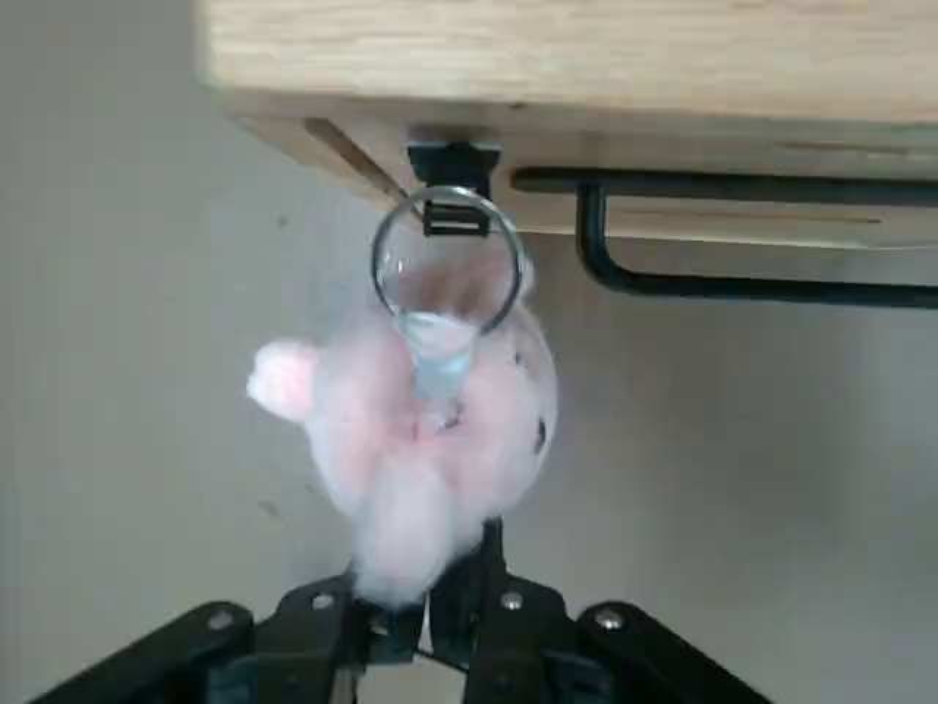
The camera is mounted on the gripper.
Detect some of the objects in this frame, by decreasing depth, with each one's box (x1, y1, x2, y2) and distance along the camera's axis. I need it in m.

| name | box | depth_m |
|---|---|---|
| black metal bar | [513, 169, 938, 309] | 0.157 |
| black plastic clip | [407, 142, 500, 236] | 0.124 |

